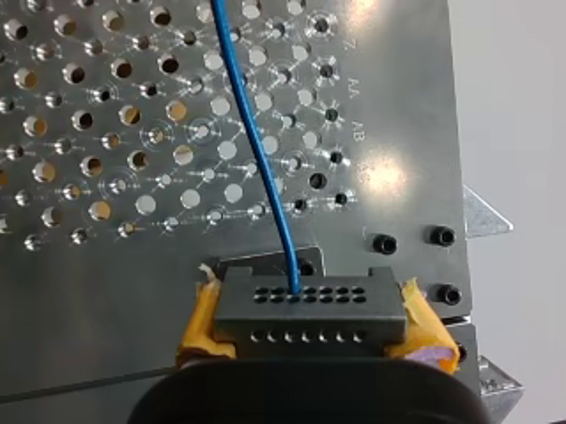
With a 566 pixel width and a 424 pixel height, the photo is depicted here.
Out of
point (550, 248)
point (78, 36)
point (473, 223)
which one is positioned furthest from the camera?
point (550, 248)

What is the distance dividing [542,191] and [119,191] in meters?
0.232

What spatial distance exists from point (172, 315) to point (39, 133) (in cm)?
9.9

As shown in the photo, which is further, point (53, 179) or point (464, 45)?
point (464, 45)

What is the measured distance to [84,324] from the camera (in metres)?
0.246

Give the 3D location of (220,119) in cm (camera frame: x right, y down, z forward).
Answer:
(-2.8, -4.2, 24.4)

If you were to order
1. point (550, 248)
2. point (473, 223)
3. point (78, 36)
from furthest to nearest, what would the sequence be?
1. point (550, 248)
2. point (473, 223)
3. point (78, 36)

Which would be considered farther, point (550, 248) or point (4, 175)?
point (550, 248)

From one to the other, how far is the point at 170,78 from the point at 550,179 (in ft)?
0.716

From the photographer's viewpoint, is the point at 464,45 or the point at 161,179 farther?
the point at 464,45

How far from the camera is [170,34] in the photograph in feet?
0.783

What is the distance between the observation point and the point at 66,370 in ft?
0.811

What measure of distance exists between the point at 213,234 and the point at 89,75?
0.087 m

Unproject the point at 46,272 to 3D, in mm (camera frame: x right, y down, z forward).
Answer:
(-105, 27, 242)

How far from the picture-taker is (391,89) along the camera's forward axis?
0.253 meters

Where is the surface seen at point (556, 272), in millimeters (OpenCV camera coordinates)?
(163, 37, 314)

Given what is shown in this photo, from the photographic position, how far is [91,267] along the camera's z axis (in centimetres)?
24.4

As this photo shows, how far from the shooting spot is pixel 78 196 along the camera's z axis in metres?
0.241

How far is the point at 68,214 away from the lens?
0.790 ft

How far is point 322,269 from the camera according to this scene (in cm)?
25.4

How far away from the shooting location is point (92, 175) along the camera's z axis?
24.1 cm

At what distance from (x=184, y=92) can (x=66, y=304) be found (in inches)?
4.32

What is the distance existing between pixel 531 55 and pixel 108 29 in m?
0.220
